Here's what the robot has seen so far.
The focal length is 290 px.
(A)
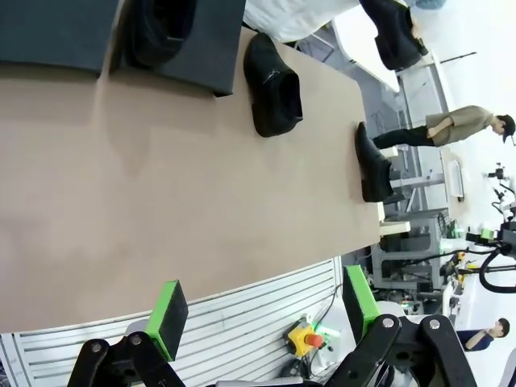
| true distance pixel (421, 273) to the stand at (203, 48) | 2.79 m |
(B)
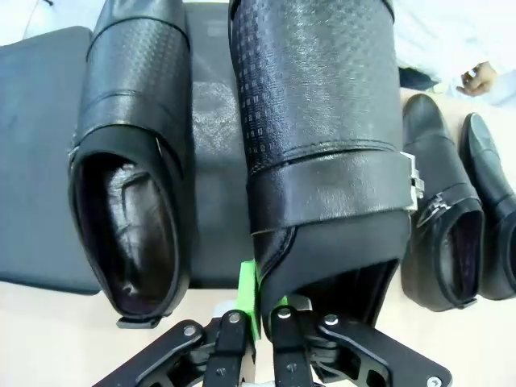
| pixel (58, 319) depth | 0.28 m |
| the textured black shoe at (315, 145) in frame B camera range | 0.09 m |
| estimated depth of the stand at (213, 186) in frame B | 0.23 m |
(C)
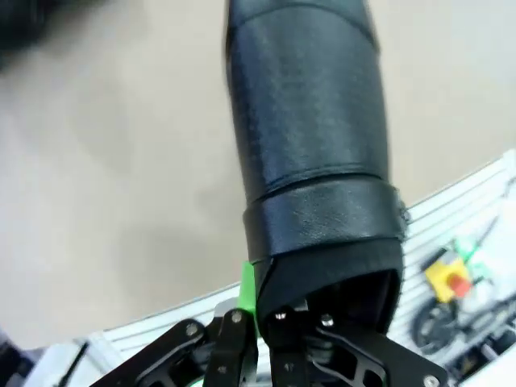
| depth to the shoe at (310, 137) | 0.10 m |
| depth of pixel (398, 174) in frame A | 2.65 m |
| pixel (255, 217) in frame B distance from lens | 0.10 m |
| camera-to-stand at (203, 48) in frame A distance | 0.45 m |
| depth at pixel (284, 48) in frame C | 0.11 m |
